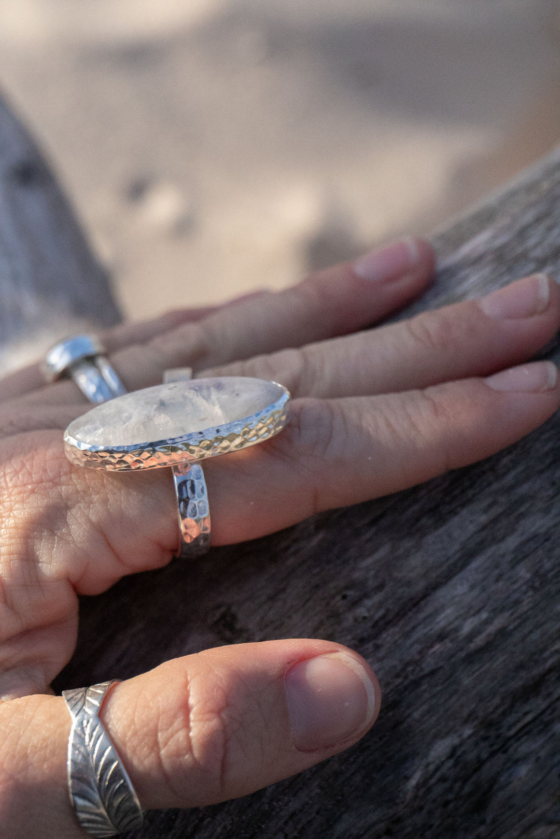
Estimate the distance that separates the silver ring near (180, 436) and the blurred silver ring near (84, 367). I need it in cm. 5.8
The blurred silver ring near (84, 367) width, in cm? 1.0
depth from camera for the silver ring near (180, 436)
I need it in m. 0.133
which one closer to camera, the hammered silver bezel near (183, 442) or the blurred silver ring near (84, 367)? hammered silver bezel
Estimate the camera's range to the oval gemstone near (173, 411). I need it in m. 0.139
